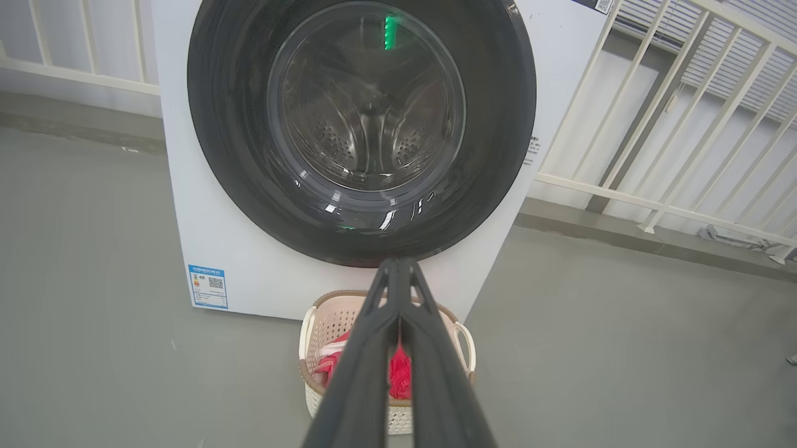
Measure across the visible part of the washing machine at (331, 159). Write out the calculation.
Real span: about 60.6 cm
Endpoints: (168, 159), (541, 159)
Span in the image = 541 - 168 = 373 px
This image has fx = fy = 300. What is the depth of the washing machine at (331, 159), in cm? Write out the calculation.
Depth = focal length * real span / span in the image = 300 * 60.6 / 373 = 48.7 cm
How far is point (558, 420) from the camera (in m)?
0.64
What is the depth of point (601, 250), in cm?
147.3
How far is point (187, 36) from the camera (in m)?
0.38
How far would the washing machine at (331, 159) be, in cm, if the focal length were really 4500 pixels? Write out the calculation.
Depth = focal length * real span / span in the image = 4500 * 60.6 / 373 = 731.1 cm
